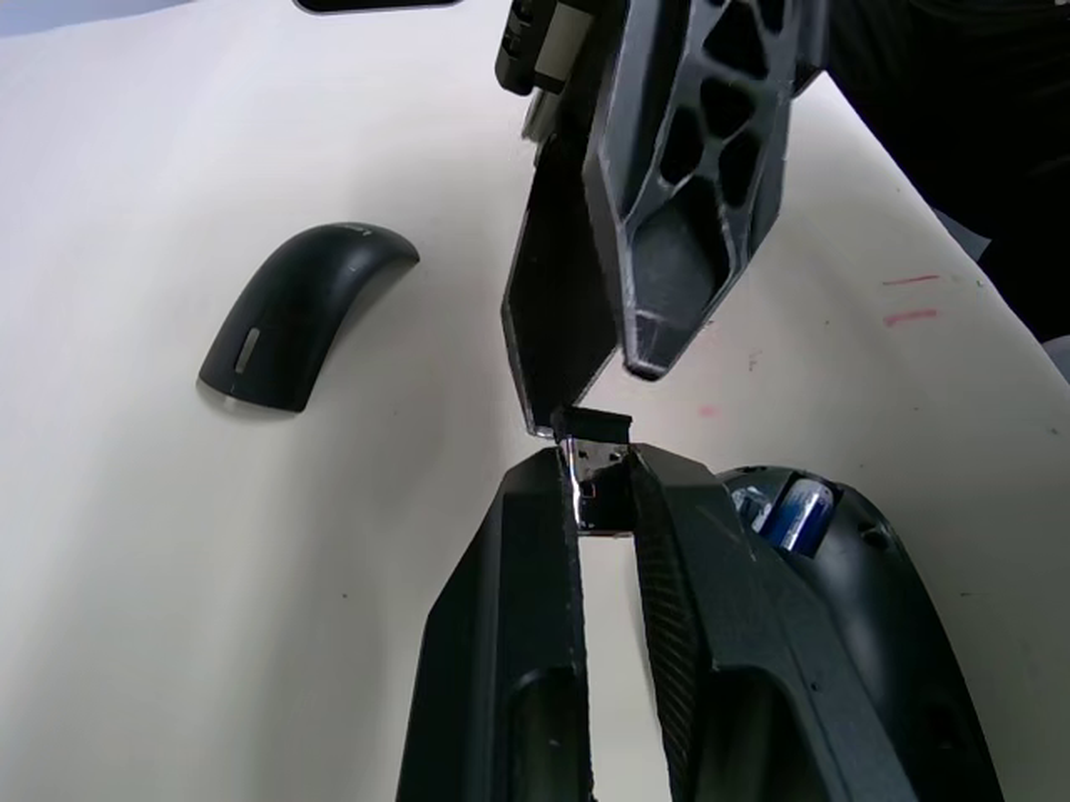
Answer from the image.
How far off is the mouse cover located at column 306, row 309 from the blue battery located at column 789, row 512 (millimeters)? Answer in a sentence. The blue battery located at column 789, row 512 and the mouse cover located at column 306, row 309 are 198 mm apart.
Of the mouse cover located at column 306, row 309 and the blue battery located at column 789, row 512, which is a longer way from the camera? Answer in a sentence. Of the mouse cover located at column 306, row 309 and the blue battery located at column 789, row 512, the one with the larger depth is the mouse cover.
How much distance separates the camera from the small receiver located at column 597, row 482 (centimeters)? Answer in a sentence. The camera is separated from the small receiver located at column 597, row 482 by 9.6 cm.
